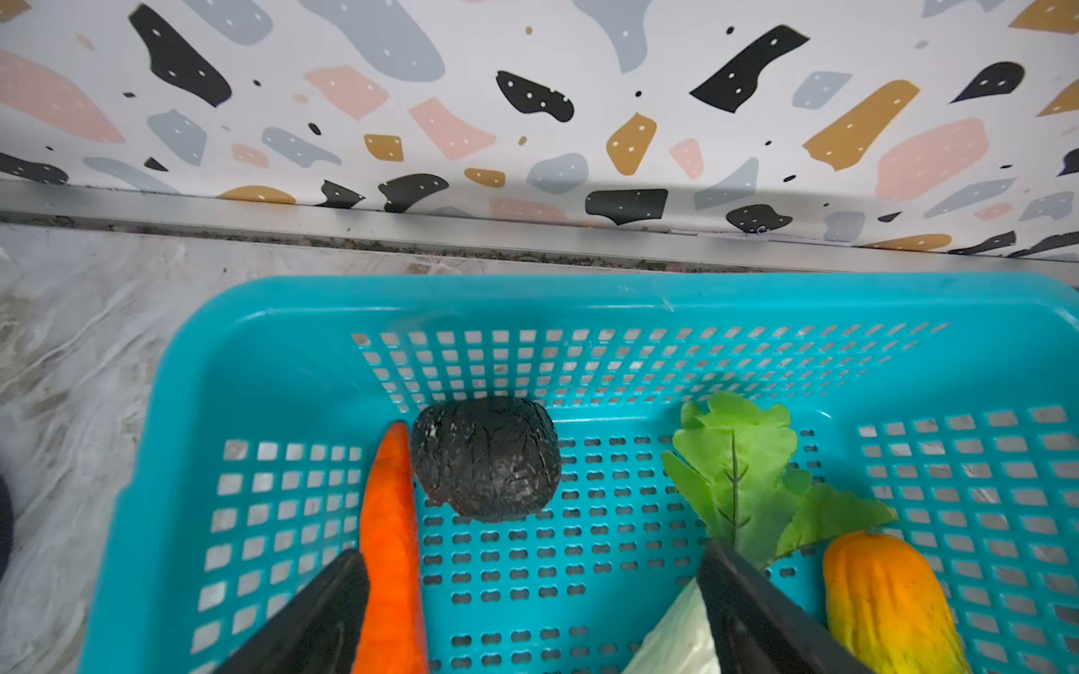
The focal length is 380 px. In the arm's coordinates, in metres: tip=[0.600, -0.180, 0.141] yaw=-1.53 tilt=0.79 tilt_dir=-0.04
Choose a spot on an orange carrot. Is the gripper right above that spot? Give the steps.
Orange carrot: pixel (388, 526)
Going straight down, the gripper lands at: (511, 527)
Gap right in the picture ≈ -0.061 m
Gap up in the picture ≈ 0.003 m
Picture right, in the arm's axes = (cos(yaw), sin(yaw)) = (cos(-1.53), sin(-1.53)) = (0.041, -0.999)
Picture up, in the arm's axes = (-sin(yaw), cos(yaw)) = (0.999, 0.041)
Move = gap right × picture right + gap up × picture up = -0.061 × (0.041, -0.999) + 0.003 × (0.999, 0.041) = (0.000, 0.061) m
Goal = tip + move = (0.600, -0.180) + (0.000, 0.061) = (0.600, -0.119) m
Distance to move = √(0.000² + 0.061²) = 0.061 m
Lined up (within 0.02 m)? 0.061 ≥ 0.02, so no
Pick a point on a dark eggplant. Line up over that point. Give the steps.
Dark eggplant: pixel (485, 458)
Going straight down, the gripper lands at: (511, 527)
Gap right in the picture ≈ -0.014 m
Gap up in the picture ≈ 0.030 m
Picture right, in the arm's axes = (cos(yaw), sin(yaw)) = (cos(-1.53), sin(-1.53)) = (0.041, -0.999)
Picture up, in the arm's axes = (-sin(yaw), cos(yaw)) = (0.999, 0.041)
Move = gap right × picture right + gap up × picture up = -0.014 × (0.041, -0.999) + 0.030 × (0.999, 0.041) = (0.029, 0.015) m
Goal = tip + move = (0.600, -0.180) + (0.029, 0.015) = (0.629, -0.165) m
Distance to move = √(0.029² + 0.015²) = 0.033 m
Already lined up (within 0.02 m)? 0.033 ≥ 0.02, so no
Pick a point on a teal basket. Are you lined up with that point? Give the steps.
Teal basket: pixel (175, 409)
Going straight down, the gripper lands at: (511, 527)
Gap right in the picture ≈ -0.106 m
Gap up in the picture ≈ 0.041 m
Picture right, in the arm's axes = (cos(yaw), sin(yaw)) = (cos(-1.53), sin(-1.53)) = (0.041, -0.999)
Picture up, in the arm's axes = (-sin(yaw), cos(yaw)) = (0.999, 0.041)
Move = gap right × picture right + gap up × picture up = -0.106 × (0.041, -0.999) + 0.041 × (0.999, 0.041) = (0.037, 0.108) m
Goal = tip + move = (0.600, -0.180) + (0.037, 0.108) = (0.637, -0.072) m
Distance to move = √(0.037² + 0.108²) = 0.114 m
Lined up (within 0.02 m)? 0.114 ≥ 0.02, so no
